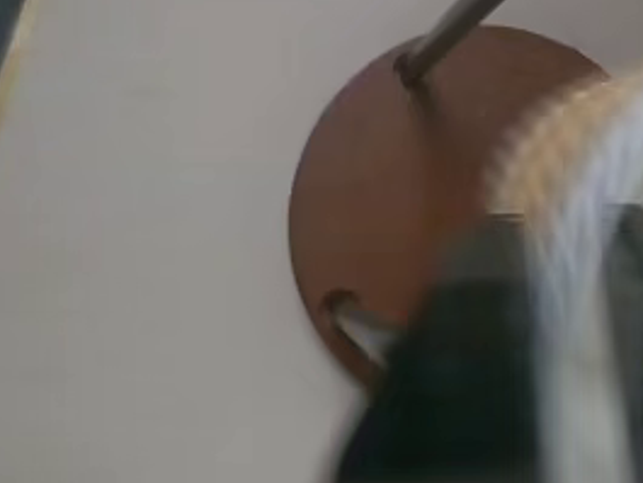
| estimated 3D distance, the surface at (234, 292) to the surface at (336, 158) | 0.04 metres. |
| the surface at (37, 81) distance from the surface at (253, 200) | 0.06 metres. |
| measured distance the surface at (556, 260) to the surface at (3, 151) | 0.20 metres. |
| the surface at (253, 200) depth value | 0.25 metres. |
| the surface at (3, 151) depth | 0.25 metres. |
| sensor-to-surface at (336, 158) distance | 0.25 metres. |
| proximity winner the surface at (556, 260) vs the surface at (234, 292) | The surface at (556, 260). |
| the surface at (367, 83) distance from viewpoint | 0.25 metres. |
